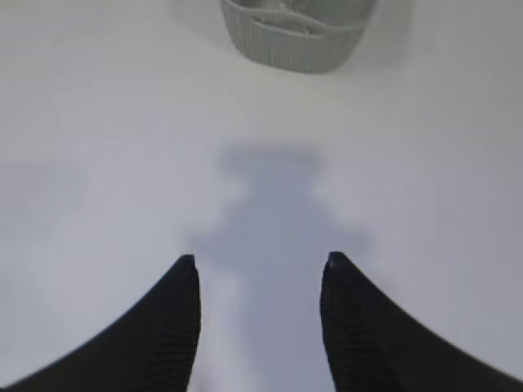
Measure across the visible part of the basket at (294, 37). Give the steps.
Actual span ≈ 13.4 cm
Edges: (230, 37), (362, 37)
Apparent span = 362 − 230 = 132 px
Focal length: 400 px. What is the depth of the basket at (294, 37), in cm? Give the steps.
Depth = focal length × actual span ÷ apparent span = 400 × 13.4 ÷ 132 = 40.6 cm
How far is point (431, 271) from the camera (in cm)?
37.2
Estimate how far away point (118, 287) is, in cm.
36.3
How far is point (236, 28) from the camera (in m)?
0.39
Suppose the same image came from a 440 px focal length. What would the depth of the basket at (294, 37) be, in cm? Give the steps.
Depth = focal length × actual span ÷ apparent span = 440 × 13.4 ÷ 132 = 44.7 cm
